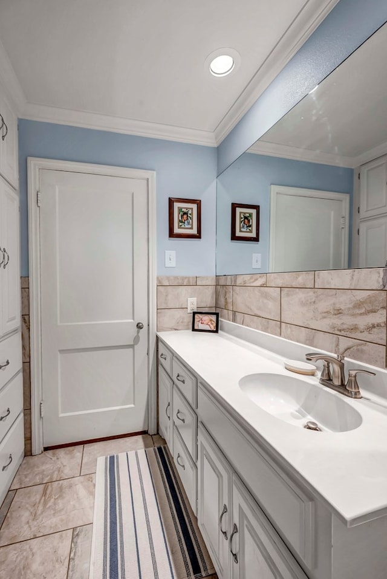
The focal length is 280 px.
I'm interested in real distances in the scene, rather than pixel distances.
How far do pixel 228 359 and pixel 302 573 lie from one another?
34.0 inches

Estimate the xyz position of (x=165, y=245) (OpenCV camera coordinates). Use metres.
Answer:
(-0.22, -0.34, 2.18)

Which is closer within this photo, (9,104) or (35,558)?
(35,558)

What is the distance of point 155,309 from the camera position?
216 centimetres

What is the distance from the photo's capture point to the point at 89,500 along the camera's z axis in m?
1.55

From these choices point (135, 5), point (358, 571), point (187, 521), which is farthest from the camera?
point (187, 521)

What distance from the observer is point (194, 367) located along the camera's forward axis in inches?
50.6

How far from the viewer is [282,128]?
1464 mm

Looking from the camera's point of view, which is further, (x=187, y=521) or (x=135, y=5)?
(x=187, y=521)

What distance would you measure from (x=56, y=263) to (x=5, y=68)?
3.62ft

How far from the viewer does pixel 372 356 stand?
102 cm

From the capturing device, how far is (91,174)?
78.7 inches

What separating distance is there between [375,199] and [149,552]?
1.76 metres

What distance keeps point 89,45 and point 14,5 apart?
0.32m

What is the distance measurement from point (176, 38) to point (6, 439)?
229 centimetres

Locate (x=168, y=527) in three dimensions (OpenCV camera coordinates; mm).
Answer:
(-124, 1181, 1373)

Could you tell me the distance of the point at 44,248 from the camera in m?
1.91

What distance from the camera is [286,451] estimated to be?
67 cm

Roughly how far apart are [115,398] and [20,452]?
0.65 metres

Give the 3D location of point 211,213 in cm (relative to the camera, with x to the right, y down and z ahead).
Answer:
(15, -63, 229)

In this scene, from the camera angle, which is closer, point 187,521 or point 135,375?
point 187,521

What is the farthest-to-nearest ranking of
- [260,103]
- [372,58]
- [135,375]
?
1. [135,375]
2. [260,103]
3. [372,58]

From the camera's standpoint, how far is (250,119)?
1772mm
